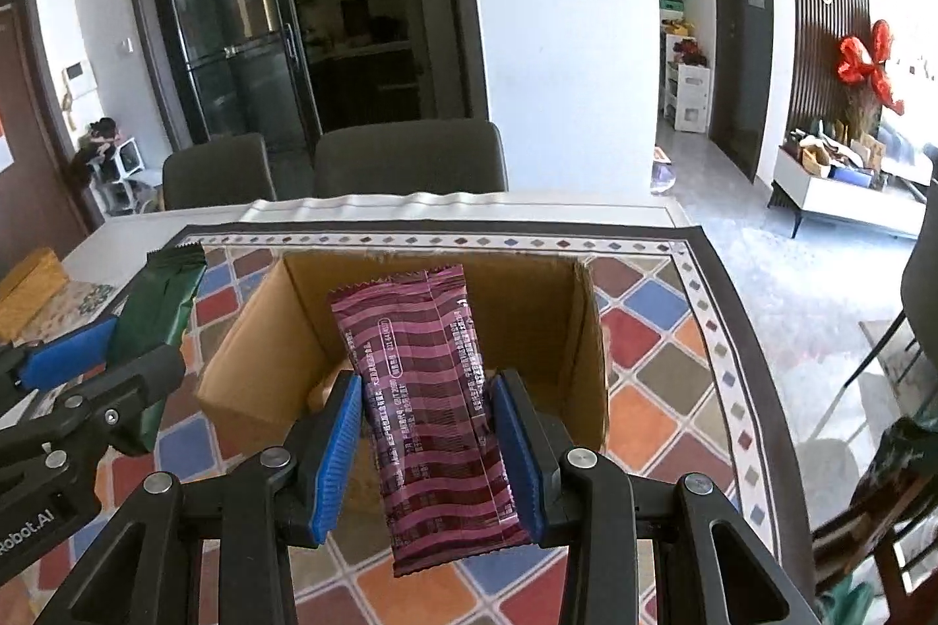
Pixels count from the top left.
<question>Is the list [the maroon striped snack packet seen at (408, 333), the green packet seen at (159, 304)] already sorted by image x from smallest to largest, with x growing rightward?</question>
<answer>No.</answer>
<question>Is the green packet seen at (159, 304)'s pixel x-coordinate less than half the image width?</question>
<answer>Yes.</answer>
